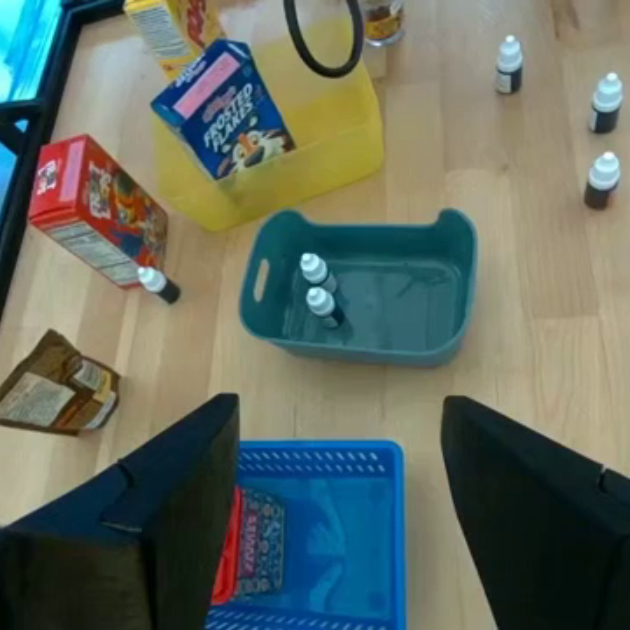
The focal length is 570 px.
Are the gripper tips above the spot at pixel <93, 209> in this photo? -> no
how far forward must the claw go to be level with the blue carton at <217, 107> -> 337 mm
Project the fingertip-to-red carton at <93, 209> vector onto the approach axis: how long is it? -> 330 mm
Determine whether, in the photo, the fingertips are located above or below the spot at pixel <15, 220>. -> below
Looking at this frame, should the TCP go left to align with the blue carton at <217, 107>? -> yes
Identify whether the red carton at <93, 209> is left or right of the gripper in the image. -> left
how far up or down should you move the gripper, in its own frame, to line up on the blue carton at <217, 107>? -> 61 mm up
